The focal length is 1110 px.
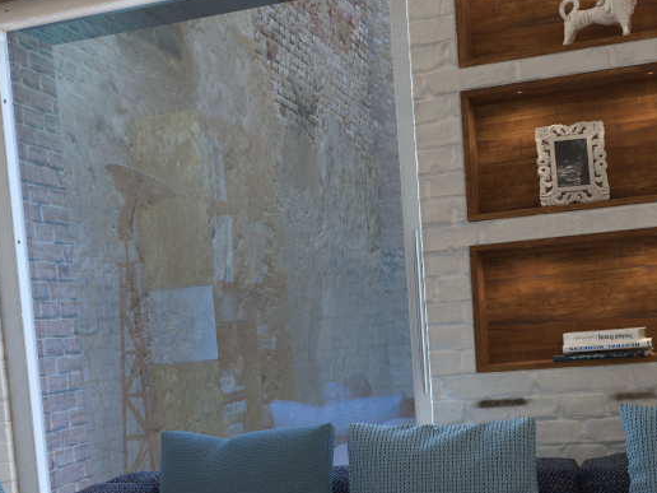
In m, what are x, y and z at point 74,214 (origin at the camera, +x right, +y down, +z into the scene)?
(-0.90, -0.11, 3.97)

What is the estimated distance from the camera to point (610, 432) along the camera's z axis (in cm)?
322

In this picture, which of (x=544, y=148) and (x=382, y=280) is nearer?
(x=544, y=148)

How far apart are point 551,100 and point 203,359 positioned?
139 centimetres

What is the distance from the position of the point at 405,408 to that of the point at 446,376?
1.13 feet

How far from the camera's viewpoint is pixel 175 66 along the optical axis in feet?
12.8

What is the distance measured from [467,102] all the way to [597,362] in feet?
2.74

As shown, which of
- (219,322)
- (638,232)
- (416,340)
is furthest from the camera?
(219,322)

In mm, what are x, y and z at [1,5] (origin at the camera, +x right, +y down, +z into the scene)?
(-1146, -833, 4003)

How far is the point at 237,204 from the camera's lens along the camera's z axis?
382 centimetres

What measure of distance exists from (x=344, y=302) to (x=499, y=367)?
63cm

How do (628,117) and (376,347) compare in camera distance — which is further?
(376,347)

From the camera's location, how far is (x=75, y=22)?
4.00 m

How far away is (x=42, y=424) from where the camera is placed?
13.0 feet

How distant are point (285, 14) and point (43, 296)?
4.22 feet

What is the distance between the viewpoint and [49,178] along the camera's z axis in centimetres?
400

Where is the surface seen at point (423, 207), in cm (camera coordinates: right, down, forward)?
(28, -11, 338)

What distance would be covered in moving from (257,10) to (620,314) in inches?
60.1

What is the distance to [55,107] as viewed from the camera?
400cm

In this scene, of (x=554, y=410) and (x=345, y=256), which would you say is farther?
(x=345, y=256)

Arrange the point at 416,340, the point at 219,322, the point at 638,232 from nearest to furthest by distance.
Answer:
the point at 638,232 < the point at 416,340 < the point at 219,322

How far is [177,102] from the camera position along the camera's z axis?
3887 millimetres

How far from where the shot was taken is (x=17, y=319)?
12.9ft
